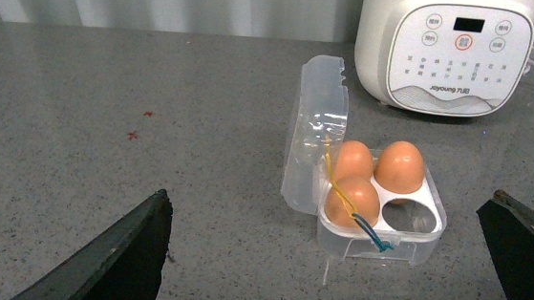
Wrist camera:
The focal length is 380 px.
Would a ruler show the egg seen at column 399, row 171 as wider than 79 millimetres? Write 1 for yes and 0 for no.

0

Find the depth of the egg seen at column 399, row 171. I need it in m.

0.319 metres

